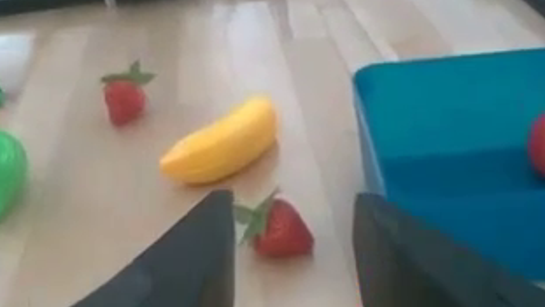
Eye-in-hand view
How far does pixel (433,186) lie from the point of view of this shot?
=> 14.0 inches
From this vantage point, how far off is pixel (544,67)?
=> 13.9 inches
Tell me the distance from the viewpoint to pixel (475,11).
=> 21.6 inches
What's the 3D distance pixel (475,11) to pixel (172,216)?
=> 14.4 inches
